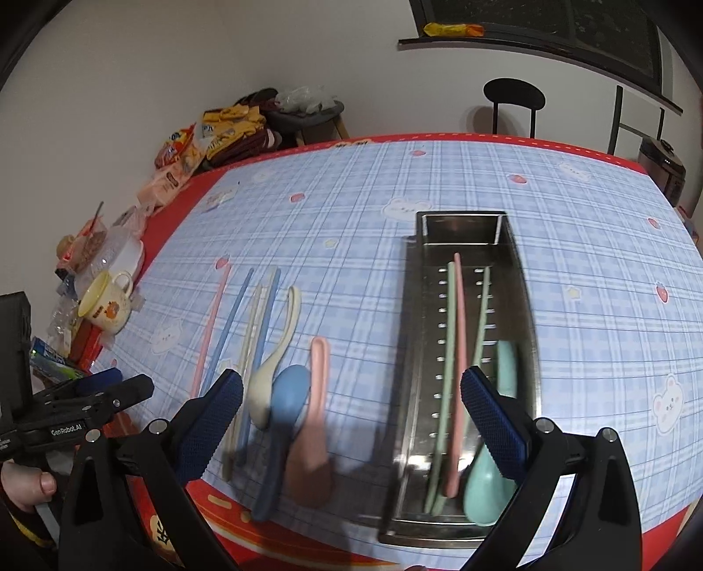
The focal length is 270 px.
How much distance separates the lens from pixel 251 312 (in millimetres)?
297

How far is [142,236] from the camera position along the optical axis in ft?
1.86

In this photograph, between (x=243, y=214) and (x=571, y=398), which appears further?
(x=243, y=214)

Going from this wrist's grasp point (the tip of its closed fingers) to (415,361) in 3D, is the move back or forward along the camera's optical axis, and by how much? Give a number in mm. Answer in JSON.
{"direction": "forward", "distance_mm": 47}

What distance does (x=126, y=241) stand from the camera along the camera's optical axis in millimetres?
411

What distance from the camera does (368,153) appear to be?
46.3cm

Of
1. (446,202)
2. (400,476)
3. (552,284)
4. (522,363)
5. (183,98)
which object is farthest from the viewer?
(183,98)

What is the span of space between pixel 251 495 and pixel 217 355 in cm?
15.8

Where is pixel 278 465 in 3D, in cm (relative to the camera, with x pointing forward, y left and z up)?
(18.5, 5.9, -14.3)

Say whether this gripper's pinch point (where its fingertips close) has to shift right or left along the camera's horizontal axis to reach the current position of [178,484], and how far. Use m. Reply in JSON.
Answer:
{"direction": "left", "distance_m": 0.042}

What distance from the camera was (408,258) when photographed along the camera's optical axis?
0.28 meters

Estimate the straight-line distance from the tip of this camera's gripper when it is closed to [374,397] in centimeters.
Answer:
9.3

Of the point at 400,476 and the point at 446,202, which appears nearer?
the point at 400,476

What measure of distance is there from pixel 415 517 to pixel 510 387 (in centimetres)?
11.8

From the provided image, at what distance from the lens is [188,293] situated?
35.4 cm

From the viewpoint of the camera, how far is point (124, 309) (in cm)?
35.6

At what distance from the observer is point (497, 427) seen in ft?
0.24

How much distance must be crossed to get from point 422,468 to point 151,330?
0.40 m

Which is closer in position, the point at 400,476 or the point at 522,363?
the point at 400,476

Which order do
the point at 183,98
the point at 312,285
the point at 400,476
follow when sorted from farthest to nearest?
the point at 183,98 > the point at 312,285 > the point at 400,476

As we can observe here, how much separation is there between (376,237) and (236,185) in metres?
0.40

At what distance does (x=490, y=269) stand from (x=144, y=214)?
0.81 meters

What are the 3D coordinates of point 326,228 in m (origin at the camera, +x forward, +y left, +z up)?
(0.351, 0.031, 0.084)

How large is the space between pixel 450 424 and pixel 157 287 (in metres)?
0.49

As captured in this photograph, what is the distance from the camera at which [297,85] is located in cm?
100.3

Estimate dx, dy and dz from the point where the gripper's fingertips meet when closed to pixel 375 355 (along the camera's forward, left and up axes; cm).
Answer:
(10.1, -2.1, -1.8)

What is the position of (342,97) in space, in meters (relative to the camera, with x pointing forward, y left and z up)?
(1.023, 0.036, 0.905)
